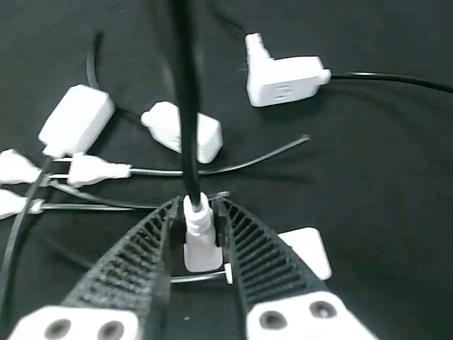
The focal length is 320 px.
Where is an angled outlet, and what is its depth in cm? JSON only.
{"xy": [286, 78], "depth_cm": 22.4}
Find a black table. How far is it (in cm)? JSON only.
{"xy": [381, 176], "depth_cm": 21.6}
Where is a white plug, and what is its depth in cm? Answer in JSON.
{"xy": [199, 245], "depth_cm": 12.6}
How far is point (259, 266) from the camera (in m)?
0.092
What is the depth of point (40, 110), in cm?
25.7
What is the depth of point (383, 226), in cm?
20.3
